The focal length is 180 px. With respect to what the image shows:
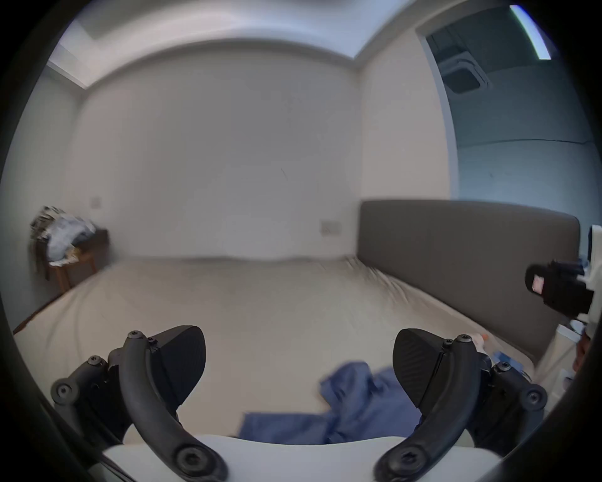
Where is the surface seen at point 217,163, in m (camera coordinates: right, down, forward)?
(-0.619, -0.585, 1.150)

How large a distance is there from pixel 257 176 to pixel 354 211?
2.756 ft

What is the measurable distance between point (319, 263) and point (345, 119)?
1.263 meters

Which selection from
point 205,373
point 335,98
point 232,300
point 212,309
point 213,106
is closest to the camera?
point 205,373

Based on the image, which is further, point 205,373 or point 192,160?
point 192,160

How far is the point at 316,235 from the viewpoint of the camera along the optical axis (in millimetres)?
1425

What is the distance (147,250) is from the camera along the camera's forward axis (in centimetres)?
112.3

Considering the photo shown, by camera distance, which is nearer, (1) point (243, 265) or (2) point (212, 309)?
(2) point (212, 309)

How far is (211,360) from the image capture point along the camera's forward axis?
38.1 centimetres

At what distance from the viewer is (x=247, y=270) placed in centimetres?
111.2

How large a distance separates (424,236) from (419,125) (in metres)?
0.688

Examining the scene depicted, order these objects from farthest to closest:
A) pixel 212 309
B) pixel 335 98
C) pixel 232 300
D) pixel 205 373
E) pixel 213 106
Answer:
pixel 335 98 > pixel 213 106 > pixel 232 300 > pixel 212 309 > pixel 205 373

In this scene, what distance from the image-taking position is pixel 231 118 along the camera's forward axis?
1.097 meters

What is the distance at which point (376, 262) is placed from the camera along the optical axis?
1.221 metres

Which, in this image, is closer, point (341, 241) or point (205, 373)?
point (205, 373)

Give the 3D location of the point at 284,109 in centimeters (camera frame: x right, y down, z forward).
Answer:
(-13.4, -106.0, 117.2)

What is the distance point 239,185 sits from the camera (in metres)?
1.222

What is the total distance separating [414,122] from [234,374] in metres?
1.473

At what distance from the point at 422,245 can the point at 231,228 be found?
4.120 ft

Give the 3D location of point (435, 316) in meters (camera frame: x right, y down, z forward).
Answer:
(0.587, 0.326, 0.592)

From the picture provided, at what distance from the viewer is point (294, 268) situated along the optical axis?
121.7cm

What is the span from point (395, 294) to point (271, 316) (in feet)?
2.091

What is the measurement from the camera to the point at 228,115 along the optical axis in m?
1.085
